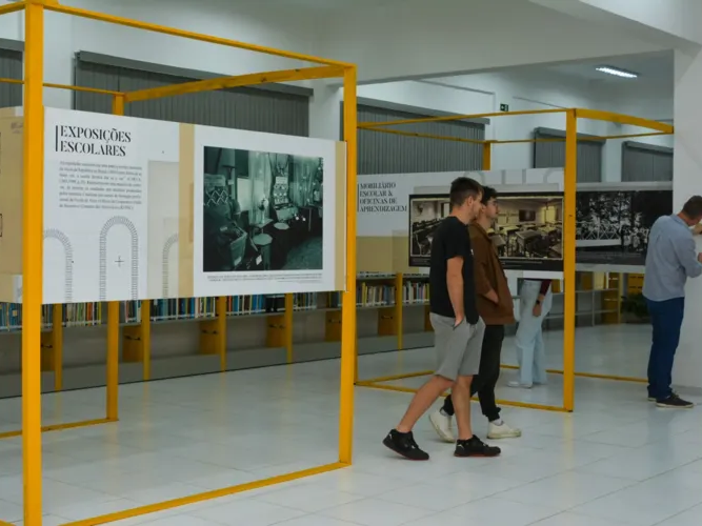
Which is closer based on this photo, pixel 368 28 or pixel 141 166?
pixel 141 166

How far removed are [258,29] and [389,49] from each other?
144cm

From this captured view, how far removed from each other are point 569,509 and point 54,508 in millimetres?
2549

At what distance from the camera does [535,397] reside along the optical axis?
8955mm

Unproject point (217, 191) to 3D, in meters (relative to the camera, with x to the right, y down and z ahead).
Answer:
(-0.70, -0.37, 5.51)

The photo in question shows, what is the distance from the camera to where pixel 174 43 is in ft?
34.6

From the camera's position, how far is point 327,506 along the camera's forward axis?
5237 millimetres

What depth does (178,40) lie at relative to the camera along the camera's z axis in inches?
416

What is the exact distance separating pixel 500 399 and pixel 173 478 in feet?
12.2

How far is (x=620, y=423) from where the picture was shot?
7.76 metres

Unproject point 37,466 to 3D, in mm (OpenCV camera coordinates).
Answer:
(-1374, 893, 4595)

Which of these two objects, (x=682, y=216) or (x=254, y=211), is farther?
(x=682, y=216)

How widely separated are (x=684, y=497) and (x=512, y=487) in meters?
0.89

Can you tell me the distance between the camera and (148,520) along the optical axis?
16.3 ft

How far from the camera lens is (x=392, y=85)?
1354 cm

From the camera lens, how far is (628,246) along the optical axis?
32.1ft

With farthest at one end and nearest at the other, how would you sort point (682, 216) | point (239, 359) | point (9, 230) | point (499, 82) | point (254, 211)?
point (499, 82) > point (239, 359) > point (682, 216) > point (254, 211) > point (9, 230)

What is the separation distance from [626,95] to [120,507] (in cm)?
1451

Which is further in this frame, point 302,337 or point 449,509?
point 302,337

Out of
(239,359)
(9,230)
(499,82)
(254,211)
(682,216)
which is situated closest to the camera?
(9,230)

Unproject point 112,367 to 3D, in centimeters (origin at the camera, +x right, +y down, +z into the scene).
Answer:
(-167, 73, 732)

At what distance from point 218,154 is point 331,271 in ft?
3.61

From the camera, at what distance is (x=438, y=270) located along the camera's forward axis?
620 cm
